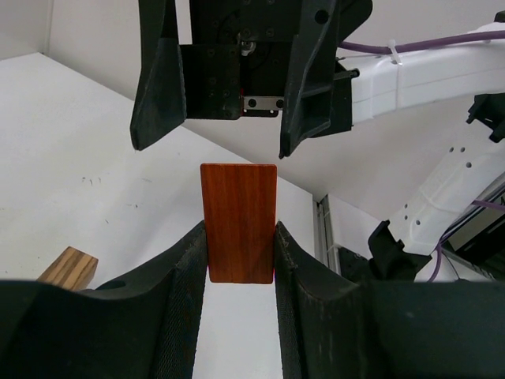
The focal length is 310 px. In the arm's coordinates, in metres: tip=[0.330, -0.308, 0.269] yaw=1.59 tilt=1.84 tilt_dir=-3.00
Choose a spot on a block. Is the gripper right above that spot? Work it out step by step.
Block: pixel (239, 193)
Where the gripper would land: below the picture
Offset right in the picture ≈ -0.011 m
Offset up in the picture ≈ -0.013 m (measured parallel to the ground, though from here the point appears above the landing spot)
Picture right, in the arm's axes = (cos(yaw), sin(yaw)) = (cos(1.59), sin(1.59)) = (-0.019, 1.000)
Picture up, in the arm's axes = (-sin(yaw), cos(yaw)) = (-1.000, -0.019)
Move = offset right * picture right + offset up * picture up = -0.011 * (-0.019, 1.000) + (-0.013) * (-1.000, -0.019) = (0.013, -0.011) m
New position = tip + move = (0.330, -0.308) + (0.013, -0.011) = (0.343, -0.319) m
Distance to move = sqrt(0.013^2 + (-0.011)^2) = 0.017 m
Lined up (within 0.02 m)? 0.017 < 0.02, so yes
